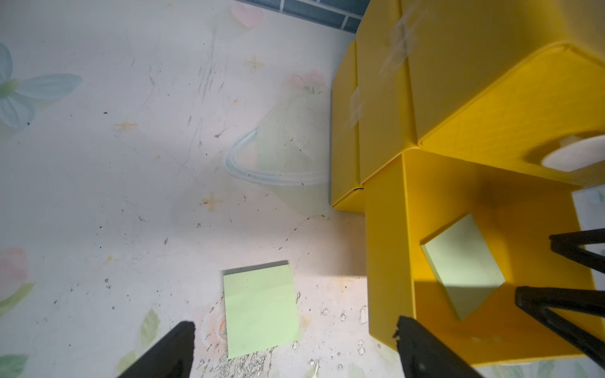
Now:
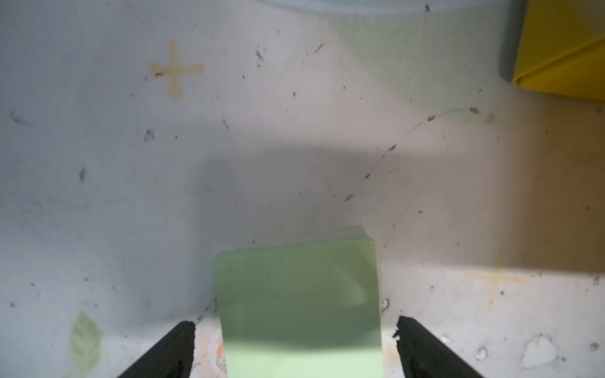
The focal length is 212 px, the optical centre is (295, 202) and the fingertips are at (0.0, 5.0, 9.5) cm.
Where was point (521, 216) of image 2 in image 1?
[346, 254]
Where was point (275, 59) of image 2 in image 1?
[251, 198]
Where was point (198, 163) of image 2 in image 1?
[218, 236]
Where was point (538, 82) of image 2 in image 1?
[338, 207]
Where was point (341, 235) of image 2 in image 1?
[277, 263]
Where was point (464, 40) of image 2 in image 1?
[316, 193]
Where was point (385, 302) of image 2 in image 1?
[298, 294]
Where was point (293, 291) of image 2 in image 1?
[258, 289]
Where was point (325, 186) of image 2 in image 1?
[270, 243]
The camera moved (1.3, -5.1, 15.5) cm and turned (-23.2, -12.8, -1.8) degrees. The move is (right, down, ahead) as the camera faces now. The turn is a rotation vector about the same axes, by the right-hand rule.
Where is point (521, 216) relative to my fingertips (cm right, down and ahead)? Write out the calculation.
Same point in image 1: (346, 254)
Lens distortion: small
Corrected for the turn = (346, 254) rotated by (23.2, 12.8, 1.8) degrees = (399, 170)
Parallax in x = 399 - 521 = -122 px
Pixels from centre = 399 - 295 = 104 px
Depth = (focal length * move right - pixels from centre * move ahead) / parallax = (212 * 1.3 - 104 * 15.5) / (-122) = (275.6 - 1612) / (-122) = -1336.4 / (-122) = 11.0 cm
Right of the camera = (x - centre x) * depth / focal length = (521 - 295) * 11.0 / 212 = 11.7 cm
Down from the camera = (y - centre y) * depth / focal length = (216 - 202) * 11.0 / 212 = 0.7 cm
Offset = (right, down, depth) - fingertips = (11.7, 0.7, 11.0) - (0.0, 5.0, 9.5) = (11.7, -4.3, 1.5) cm
Between the fingers? no
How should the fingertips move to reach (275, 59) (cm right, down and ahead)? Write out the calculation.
Same point in image 1: (251, 198)
Lens distortion: small, but non-square pixels can throw off triangulation
Estimated depth ≈ 9.7 cm
Right of the camera ≈ -0.9 cm
Down from the camera ≈ -6.1 cm
Offset = (right, down, depth) - fingertips = (-0.9, -6.1, 9.7) - (0.0, 5.0, 9.5) = (-0.9, -11.1, 0.2) cm
Between the fingers? no
